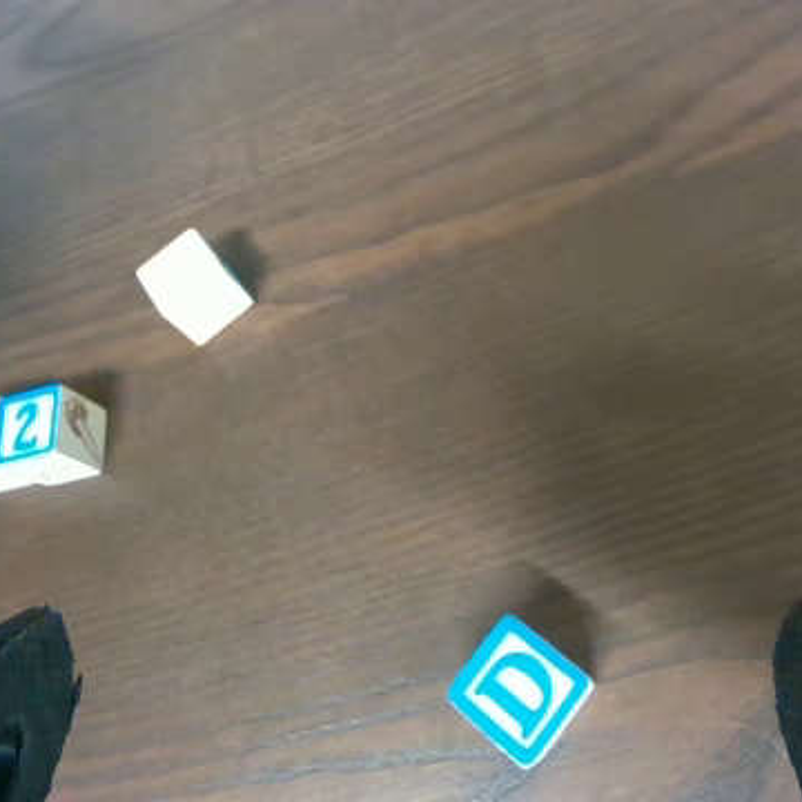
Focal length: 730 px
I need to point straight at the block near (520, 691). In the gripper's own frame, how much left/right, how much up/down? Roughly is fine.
3 cm right, 9 cm down
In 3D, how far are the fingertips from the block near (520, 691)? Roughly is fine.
12 cm
